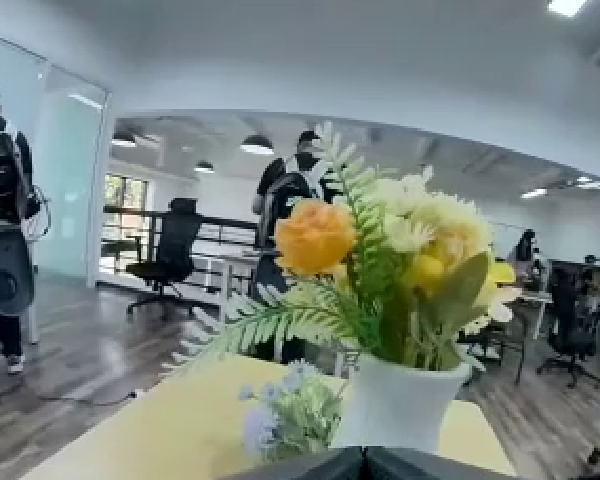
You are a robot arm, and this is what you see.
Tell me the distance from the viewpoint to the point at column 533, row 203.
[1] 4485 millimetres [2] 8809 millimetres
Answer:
1
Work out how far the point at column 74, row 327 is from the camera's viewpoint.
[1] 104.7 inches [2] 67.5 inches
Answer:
1
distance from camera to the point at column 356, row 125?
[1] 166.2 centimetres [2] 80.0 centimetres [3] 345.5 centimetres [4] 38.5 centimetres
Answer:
3
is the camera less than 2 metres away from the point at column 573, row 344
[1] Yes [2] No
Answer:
2
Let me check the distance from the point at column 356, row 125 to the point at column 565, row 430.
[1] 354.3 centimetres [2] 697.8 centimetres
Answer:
1
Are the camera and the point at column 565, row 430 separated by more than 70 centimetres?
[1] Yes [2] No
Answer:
1
